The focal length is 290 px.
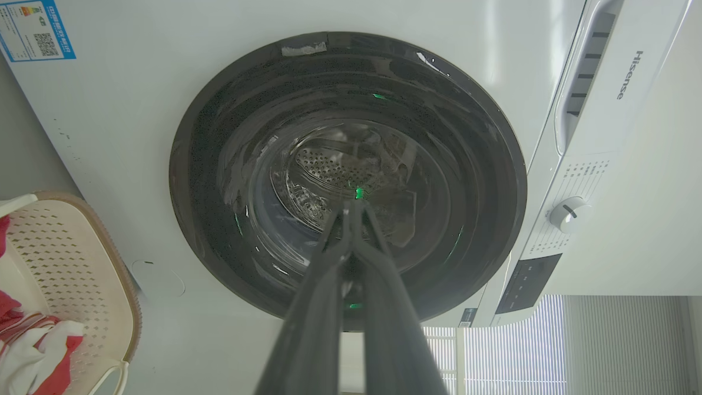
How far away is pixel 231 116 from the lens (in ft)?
1.144

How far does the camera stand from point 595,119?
0.372 m

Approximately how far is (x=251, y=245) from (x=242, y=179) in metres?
0.121

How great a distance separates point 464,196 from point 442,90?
0.161 meters

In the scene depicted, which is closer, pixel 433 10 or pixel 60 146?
pixel 433 10

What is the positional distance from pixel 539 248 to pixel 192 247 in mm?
592

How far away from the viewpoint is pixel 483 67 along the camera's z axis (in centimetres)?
31.7

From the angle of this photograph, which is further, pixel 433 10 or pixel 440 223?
pixel 440 223

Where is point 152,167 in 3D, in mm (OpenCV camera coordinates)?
(-305, -46, 445)

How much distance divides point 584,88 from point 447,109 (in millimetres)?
190

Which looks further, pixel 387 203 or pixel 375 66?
pixel 387 203

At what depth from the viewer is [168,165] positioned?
43.8 cm

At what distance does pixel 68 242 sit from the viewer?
402 mm

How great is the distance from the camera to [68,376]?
41.9 cm

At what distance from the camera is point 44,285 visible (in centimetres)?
43.6

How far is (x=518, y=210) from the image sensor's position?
0.395m

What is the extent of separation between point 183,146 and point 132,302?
0.278 metres

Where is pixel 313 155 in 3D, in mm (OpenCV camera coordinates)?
(-55, -63, 430)

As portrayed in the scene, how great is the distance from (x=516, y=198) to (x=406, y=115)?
0.624 ft

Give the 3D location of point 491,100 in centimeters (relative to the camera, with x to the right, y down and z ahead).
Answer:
(16.0, -11.1, 32.1)

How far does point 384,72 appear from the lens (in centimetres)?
31.1
